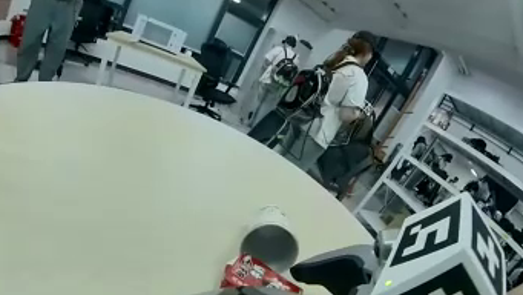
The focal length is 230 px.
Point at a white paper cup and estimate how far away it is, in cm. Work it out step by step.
Position in the image: (272, 243)
Endpoints: (250, 225), (298, 250)
Apparent size = sqrt((298 - 250)^2 + (250 - 225)^2) = 54 px
Actual size ≈ 6.8 cm
Depth = focal length * actual size / apparent size = 230 * 6.8 / 54 = 29.0 cm
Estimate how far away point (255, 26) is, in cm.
429.7
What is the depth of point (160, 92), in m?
3.57
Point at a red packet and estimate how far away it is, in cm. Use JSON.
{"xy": [247, 272], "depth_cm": 25.4}
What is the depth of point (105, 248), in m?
0.22
